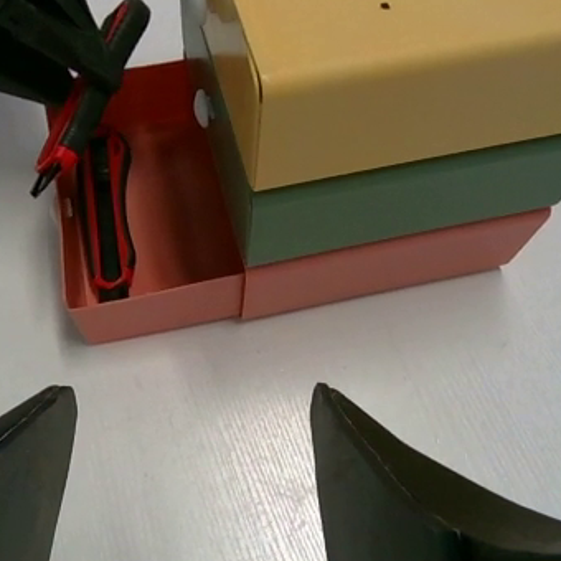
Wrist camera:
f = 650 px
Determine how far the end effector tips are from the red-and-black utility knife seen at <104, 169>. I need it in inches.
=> Distance is 14.2 in.
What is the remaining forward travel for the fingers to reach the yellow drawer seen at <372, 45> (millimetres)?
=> 169 mm more.
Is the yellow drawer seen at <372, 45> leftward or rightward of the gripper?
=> Right!
